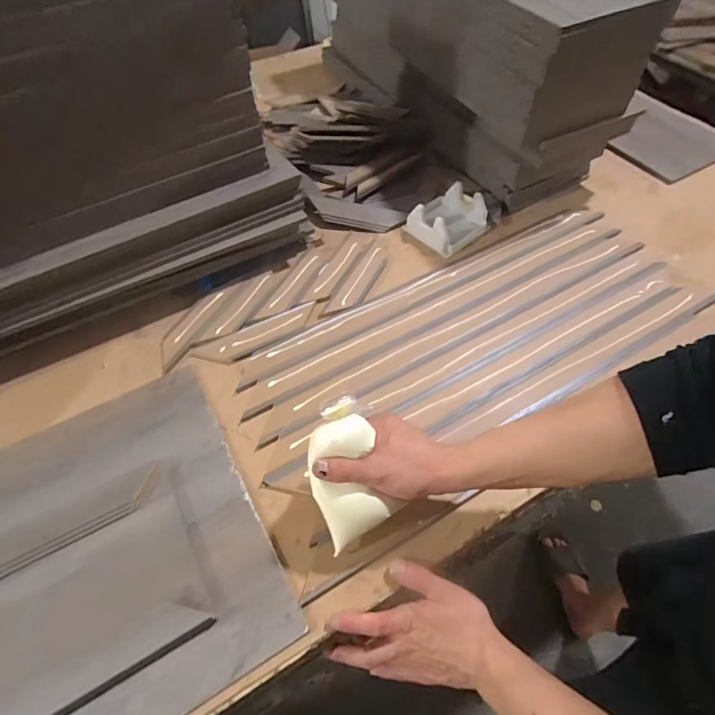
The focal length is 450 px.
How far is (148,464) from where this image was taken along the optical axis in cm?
52.3

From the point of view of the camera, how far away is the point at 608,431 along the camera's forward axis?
35.9 cm

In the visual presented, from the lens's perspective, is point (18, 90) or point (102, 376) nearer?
point (18, 90)

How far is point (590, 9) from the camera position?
0.58 meters

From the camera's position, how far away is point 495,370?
1.961ft

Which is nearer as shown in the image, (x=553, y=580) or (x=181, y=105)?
(x=181, y=105)

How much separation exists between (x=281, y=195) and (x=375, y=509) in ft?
1.58

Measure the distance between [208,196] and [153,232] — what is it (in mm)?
93

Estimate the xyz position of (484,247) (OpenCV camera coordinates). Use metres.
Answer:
(0.210, -0.181, 0.739)

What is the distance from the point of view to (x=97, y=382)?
62.7cm

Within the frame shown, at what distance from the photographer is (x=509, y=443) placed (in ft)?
1.33

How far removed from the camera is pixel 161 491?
0.51 metres

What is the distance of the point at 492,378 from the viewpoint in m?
0.59

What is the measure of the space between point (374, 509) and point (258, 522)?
15.0cm

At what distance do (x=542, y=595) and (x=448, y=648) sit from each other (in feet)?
3.21

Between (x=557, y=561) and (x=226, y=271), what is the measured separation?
1.19 metres

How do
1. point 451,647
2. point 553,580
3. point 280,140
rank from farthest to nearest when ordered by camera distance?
1. point 553,580
2. point 280,140
3. point 451,647

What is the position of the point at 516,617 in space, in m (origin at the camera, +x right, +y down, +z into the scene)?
(0.432, 0.709, 1.203)

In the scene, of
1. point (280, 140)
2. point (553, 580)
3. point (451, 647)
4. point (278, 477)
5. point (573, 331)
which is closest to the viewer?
point (451, 647)

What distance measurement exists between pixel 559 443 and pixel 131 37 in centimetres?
58.2

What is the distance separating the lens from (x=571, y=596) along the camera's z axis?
1.20m

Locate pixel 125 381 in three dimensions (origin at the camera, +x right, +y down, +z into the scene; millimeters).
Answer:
(-324, 34, 626)

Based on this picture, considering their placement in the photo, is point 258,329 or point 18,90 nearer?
point 18,90
